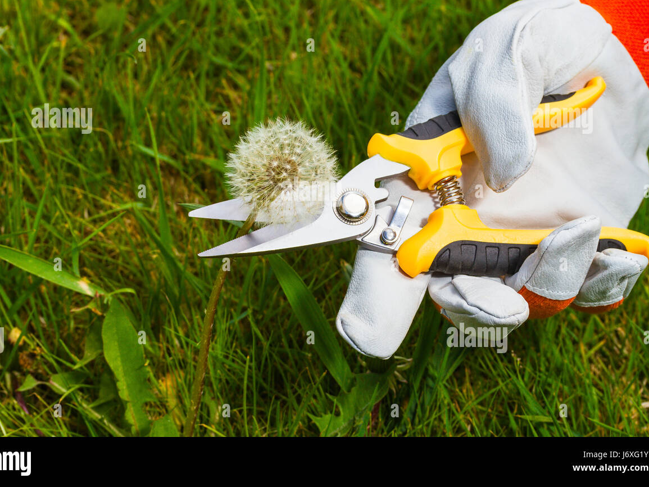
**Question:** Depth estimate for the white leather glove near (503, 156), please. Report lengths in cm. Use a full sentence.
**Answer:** The camera's distance to the white leather glove near (503, 156) comes out to 40.5 cm.

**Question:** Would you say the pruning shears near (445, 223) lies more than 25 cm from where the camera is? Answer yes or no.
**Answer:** yes

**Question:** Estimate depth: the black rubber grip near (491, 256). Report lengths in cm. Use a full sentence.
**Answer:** The camera's distance to the black rubber grip near (491, 256) comes out to 41.1 cm.

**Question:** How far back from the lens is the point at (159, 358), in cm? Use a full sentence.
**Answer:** The estimated depth of the point at (159, 358) from the camera is 49.2 cm.

